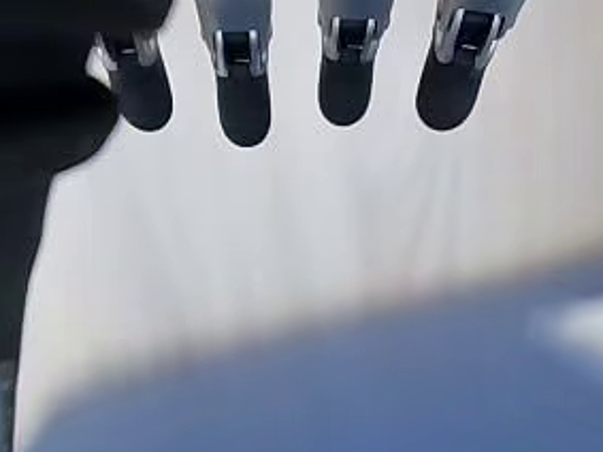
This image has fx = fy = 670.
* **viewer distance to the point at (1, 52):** 2.1 in
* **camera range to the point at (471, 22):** 5.8 in
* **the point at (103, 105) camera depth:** 2.6 in
